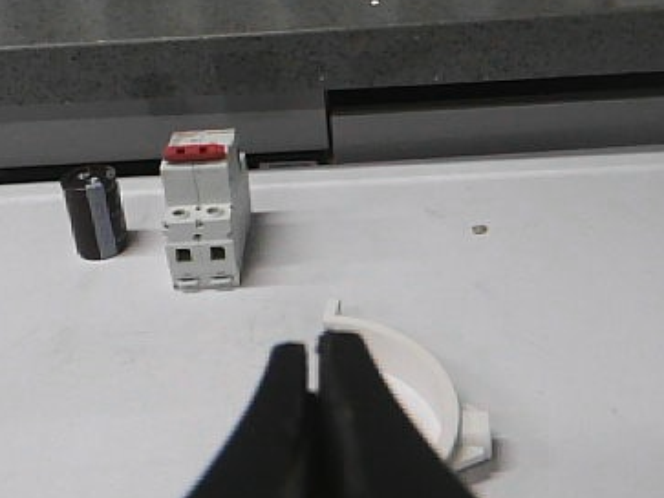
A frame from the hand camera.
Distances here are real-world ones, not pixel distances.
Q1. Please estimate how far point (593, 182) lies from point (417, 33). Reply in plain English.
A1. It comes to 13.7 centimetres.

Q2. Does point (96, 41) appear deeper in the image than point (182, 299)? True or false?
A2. True.

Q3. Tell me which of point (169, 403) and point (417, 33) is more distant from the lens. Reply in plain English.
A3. Point (417, 33) is the more distant one.

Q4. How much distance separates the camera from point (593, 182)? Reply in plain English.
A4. Around 53.9 centimetres.

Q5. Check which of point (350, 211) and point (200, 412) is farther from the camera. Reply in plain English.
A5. Point (350, 211), it's more distant.

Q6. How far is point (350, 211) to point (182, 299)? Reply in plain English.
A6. Approximately 11.9 centimetres.

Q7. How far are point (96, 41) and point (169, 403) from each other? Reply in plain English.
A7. They're about 25.1 centimetres apart.

